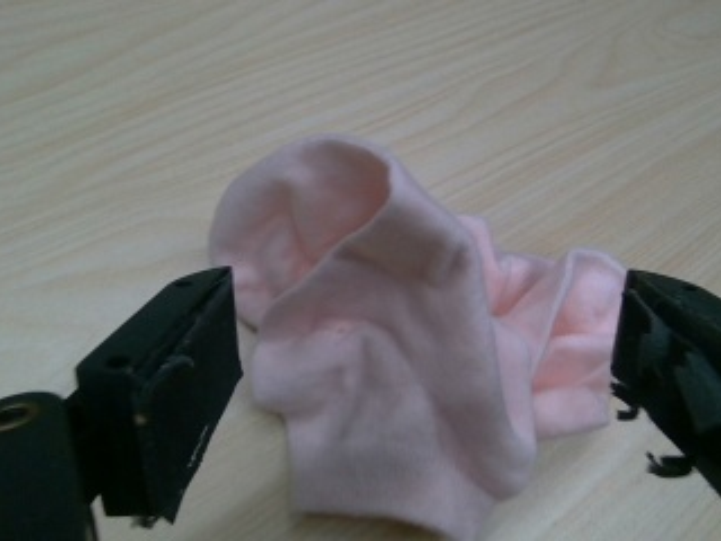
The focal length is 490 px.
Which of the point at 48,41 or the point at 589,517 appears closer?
the point at 589,517

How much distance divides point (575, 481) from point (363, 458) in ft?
0.238

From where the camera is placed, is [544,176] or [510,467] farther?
[544,176]

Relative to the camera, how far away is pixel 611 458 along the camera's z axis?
0.160 metres

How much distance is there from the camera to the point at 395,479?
137 millimetres

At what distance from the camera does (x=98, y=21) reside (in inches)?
9.03

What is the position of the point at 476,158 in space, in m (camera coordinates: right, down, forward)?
(0.052, -0.050, 0.218)

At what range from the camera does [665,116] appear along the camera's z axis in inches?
9.88

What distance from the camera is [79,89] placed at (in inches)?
8.21

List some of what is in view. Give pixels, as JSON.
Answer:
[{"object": "pink cloth", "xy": [413, 339]}]

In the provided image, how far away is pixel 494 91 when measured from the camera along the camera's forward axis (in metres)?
0.242

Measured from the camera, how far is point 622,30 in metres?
0.284

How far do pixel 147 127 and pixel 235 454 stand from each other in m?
0.136

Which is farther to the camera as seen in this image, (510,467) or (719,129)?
(719,129)

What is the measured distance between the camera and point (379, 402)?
141mm

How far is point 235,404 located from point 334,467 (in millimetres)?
37

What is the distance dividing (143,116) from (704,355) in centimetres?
21.0

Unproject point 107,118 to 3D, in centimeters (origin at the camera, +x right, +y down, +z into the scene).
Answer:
(-10.3, -6.2, 20.3)
